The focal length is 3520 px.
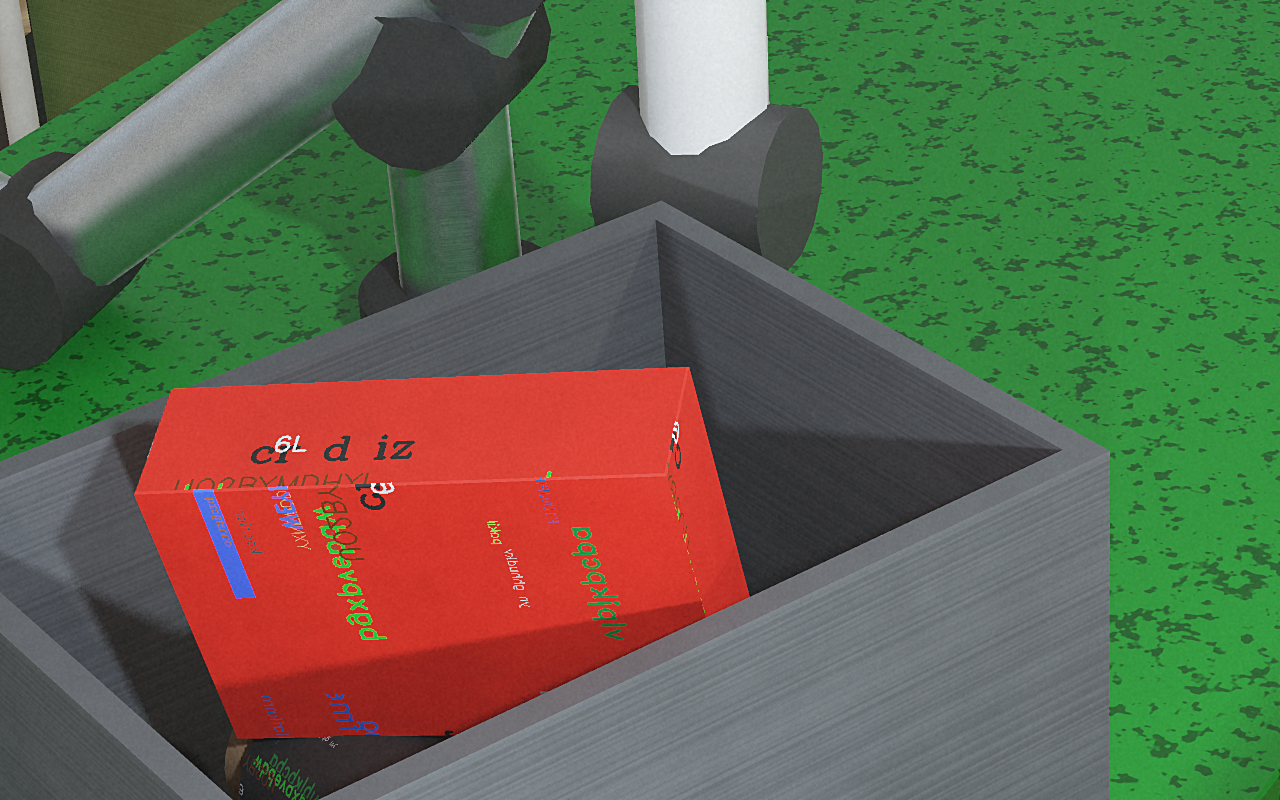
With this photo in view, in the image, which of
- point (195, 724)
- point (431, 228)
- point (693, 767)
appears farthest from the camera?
point (431, 228)

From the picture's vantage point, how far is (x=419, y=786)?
124.4 cm

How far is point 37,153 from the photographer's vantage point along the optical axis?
2213 mm

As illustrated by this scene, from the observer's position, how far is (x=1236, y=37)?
2.247 metres

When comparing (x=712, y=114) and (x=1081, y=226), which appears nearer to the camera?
(x=712, y=114)

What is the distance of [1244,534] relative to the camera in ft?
5.731

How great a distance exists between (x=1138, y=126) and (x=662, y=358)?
606 millimetres

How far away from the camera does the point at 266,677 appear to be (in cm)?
141.6

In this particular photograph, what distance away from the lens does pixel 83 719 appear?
1298mm

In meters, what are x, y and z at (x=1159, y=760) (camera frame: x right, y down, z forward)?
(0.235, 0.163, 1.590)

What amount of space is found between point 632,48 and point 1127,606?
719 millimetres

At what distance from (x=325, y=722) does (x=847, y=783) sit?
0.215m

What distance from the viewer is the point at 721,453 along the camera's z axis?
1.627 meters

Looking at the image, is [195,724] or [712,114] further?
[712,114]

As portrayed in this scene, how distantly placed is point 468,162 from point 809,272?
0.765 feet

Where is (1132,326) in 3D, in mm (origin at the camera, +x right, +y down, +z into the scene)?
(270, -40, 1934)

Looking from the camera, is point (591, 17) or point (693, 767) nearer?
point (693, 767)

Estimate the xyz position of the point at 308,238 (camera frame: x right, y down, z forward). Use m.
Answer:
(-0.197, -0.096, 2.088)

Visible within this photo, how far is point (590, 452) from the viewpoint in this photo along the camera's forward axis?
1.314m

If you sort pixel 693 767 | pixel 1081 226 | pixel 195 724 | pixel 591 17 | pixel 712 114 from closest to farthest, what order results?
pixel 693 767 < pixel 195 724 < pixel 712 114 < pixel 1081 226 < pixel 591 17

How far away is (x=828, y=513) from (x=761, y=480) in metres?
0.049

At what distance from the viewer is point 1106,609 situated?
4.725 feet

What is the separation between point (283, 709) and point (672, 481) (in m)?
0.220
